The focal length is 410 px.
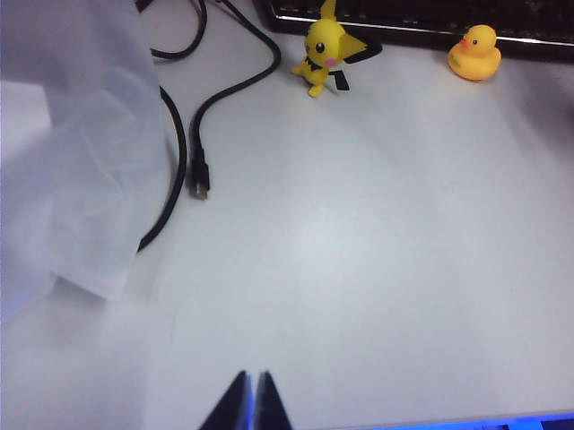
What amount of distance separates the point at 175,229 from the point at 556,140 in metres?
0.330

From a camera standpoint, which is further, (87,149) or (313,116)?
(313,116)

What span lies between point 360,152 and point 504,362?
150 mm

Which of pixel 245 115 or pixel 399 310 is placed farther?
pixel 245 115

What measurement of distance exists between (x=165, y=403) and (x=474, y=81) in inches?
14.33

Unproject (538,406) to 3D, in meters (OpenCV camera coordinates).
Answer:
(0.120, 0.094, 0.201)

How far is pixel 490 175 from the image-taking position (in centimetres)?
29.9

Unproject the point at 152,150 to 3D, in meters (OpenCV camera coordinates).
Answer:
(-0.081, -0.037, 0.231)

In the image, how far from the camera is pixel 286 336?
18.9 centimetres

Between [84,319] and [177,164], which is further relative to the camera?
[177,164]

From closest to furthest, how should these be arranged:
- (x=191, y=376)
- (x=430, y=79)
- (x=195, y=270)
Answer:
(x=191, y=376), (x=195, y=270), (x=430, y=79)

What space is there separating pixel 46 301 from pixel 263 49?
0.234 m

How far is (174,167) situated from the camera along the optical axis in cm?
22.9

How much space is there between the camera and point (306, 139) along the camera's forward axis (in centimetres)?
27.0

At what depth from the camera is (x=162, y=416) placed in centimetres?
15.8

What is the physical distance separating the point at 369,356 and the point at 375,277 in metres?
0.044

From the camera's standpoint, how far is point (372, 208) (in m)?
0.250

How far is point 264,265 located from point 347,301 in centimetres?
4.6

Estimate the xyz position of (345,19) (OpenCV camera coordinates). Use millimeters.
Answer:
(43, -166, 345)

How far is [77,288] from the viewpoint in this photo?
177mm

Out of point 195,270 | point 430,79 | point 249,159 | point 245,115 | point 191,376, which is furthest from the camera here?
point 430,79

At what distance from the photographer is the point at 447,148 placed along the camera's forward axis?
1.000 feet

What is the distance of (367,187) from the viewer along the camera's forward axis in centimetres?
25.9
